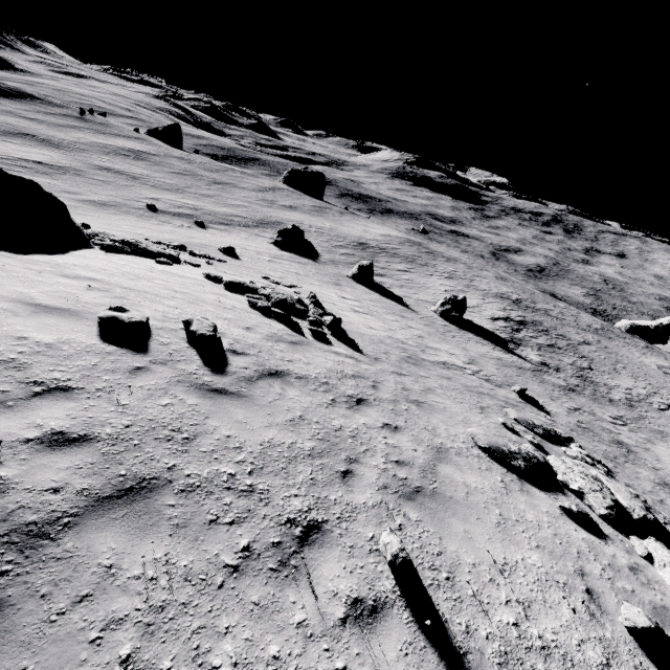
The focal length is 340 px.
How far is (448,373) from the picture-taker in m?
15.0

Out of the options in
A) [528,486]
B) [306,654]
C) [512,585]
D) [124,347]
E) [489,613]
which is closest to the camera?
[306,654]

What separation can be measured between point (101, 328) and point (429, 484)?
7.17 meters

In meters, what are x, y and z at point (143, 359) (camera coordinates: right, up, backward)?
(-3.64, -0.47, -6.38)

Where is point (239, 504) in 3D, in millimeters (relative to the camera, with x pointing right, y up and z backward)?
(-1235, -2180, -4320)

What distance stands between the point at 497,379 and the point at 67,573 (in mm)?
18549

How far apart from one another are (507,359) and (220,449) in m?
22.8

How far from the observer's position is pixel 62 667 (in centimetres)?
250

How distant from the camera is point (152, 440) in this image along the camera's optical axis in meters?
4.66

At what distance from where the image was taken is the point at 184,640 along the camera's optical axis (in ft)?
9.57

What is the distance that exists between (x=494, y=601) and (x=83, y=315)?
8.77 metres

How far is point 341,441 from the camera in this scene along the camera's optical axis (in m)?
6.41

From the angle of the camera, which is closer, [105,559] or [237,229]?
[105,559]

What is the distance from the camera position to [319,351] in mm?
10672

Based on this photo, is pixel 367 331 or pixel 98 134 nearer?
pixel 367 331

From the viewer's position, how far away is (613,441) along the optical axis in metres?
15.9

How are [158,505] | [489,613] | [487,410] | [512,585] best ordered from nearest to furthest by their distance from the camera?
[158,505] → [489,613] → [512,585] → [487,410]

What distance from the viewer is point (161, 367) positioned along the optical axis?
20.8 ft

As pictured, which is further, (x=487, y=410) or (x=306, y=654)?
(x=487, y=410)

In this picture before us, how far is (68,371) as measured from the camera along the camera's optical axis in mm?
5301

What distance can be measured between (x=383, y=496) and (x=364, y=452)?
1.01m

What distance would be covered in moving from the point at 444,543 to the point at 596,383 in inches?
1071

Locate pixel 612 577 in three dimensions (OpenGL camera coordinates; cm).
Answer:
(477, -416, -575)
